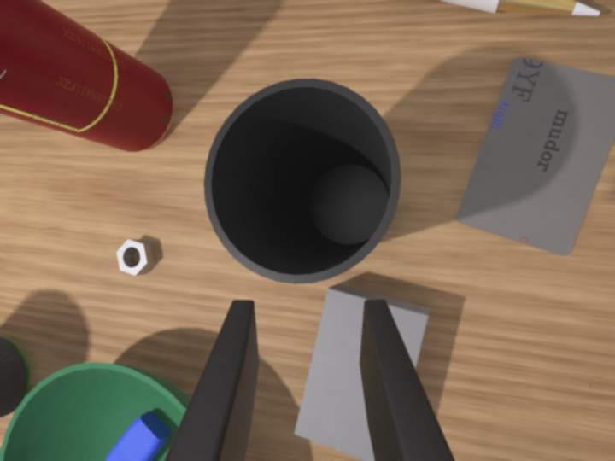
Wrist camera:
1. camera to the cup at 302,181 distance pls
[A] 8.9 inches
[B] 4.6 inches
A
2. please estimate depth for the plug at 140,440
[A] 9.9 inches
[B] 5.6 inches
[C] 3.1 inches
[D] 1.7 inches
A
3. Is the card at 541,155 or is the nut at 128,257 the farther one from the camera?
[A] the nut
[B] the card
A
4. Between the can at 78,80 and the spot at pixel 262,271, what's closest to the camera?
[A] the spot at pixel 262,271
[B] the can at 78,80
A
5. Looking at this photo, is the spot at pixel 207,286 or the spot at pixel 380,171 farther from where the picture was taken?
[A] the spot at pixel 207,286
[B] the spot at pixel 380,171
A
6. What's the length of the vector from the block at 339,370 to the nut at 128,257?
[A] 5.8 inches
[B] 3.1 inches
A
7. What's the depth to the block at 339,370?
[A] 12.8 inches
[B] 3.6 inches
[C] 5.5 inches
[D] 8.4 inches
D
